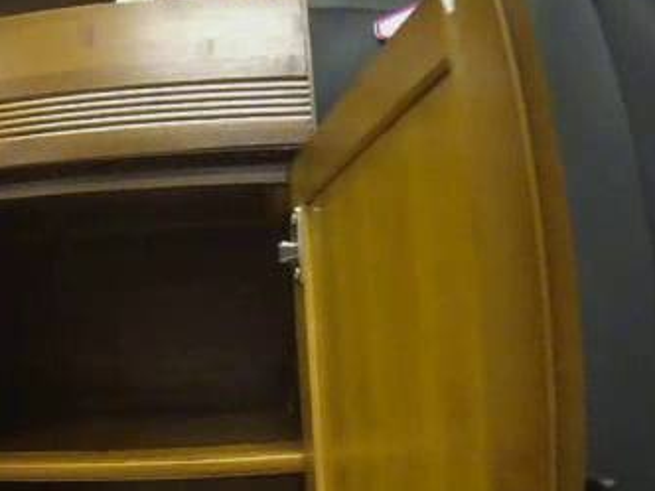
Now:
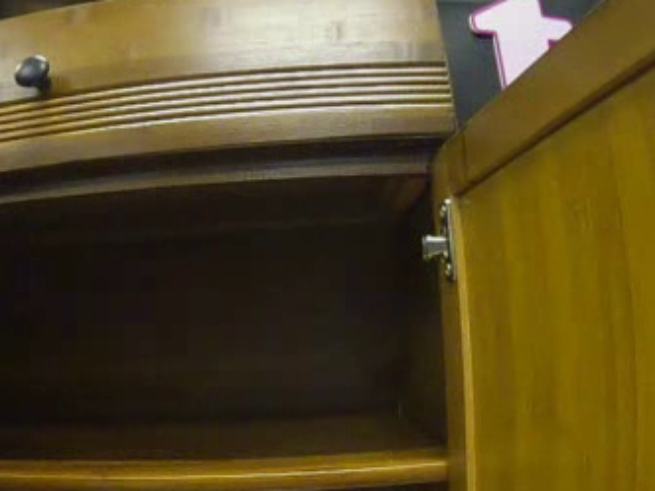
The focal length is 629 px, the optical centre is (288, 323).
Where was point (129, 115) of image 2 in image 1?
[19, 127]
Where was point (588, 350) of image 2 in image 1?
[389, 349]
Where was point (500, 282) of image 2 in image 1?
[333, 286]
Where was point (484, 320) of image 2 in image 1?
[326, 320]
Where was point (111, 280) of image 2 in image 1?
[16, 280]
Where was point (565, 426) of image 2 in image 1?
[377, 420]
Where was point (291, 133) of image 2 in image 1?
[156, 146]
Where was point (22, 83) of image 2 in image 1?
out of view
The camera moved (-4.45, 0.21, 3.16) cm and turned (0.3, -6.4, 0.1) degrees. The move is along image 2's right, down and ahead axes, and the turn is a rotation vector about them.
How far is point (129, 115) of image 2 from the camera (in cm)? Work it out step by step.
Same point in image 1: (19, 127)
Lens distortion: too large to triangulate
Depth by eye ≈ 38.1 cm
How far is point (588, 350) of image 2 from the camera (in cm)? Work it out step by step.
Same point in image 1: (389, 349)
Lens distortion: too large to triangulate
Depth by eye ≈ 22.5 cm
